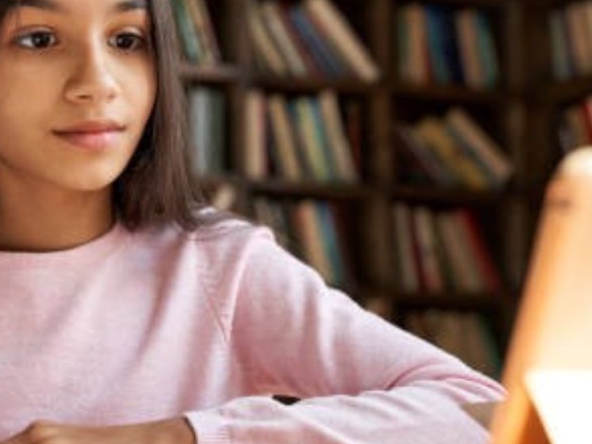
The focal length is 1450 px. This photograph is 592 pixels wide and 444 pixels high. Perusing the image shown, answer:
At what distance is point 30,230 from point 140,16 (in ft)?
0.74

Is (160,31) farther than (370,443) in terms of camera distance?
Yes

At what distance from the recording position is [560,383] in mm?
547

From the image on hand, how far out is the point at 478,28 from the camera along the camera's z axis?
4.45 metres

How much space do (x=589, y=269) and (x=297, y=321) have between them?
0.68m

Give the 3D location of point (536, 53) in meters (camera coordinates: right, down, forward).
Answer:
(0.73, -0.51, 4.47)

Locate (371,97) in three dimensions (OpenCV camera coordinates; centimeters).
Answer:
(22, -37, 426)

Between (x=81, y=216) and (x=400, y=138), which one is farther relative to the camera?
(x=400, y=138)

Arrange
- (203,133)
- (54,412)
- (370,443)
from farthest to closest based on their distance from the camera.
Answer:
(203,133)
(54,412)
(370,443)

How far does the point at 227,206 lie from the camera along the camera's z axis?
12.9 ft

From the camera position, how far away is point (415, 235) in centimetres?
429

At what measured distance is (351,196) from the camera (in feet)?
13.7

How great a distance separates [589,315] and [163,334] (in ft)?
2.43

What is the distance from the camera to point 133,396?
1.21m

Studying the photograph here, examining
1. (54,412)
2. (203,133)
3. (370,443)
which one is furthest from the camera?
(203,133)

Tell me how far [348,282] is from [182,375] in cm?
292

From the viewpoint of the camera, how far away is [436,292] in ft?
14.0

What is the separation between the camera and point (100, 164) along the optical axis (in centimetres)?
114

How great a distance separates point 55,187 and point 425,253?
3113mm

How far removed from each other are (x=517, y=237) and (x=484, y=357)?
379 millimetres

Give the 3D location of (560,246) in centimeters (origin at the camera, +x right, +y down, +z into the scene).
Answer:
(9, 1, 49)

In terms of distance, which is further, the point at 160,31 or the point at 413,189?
the point at 413,189

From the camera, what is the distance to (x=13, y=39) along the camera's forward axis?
1.15 m
